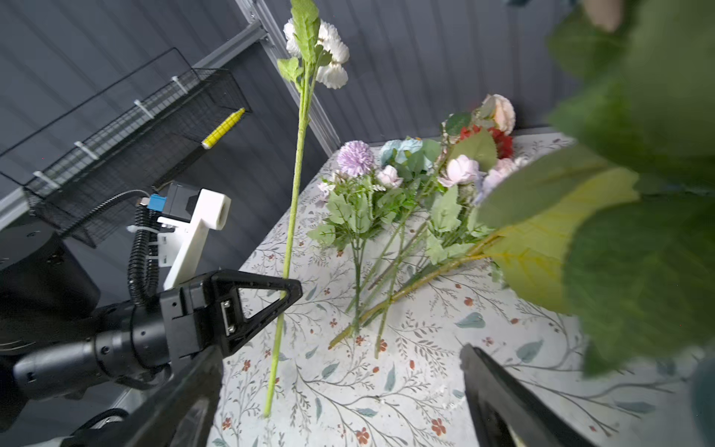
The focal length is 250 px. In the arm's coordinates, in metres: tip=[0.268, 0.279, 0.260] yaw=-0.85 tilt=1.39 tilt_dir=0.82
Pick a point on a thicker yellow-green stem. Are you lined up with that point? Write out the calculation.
Thicker yellow-green stem: pixel (306, 89)
Where the gripper would land if lowered vertically: below the picture
Gap right in the picture ~ -0.025 m
Gap up in the picture ~ 0.279 m
Picture right, in the arm's axes = (cos(yaw), sin(yaw)) = (cos(-0.85), sin(-0.85)) = (0.660, -0.751)
Picture up, in the arm's axes = (-sin(yaw), cos(yaw)) = (0.751, 0.660)
Move = gap right * picture right + gap up * picture up = -0.025 * (0.660, -0.751) + 0.279 * (0.751, 0.660) = (0.193, 0.203) m
Target = tip + move = (0.268, 0.279) + (0.193, 0.203) = (0.461, 0.482) m
Distance to move = sqrt(0.193**2 + 0.203**2) = 0.280 m
Lined up (within 0.02 m)? 0.280 >= 0.02, so no
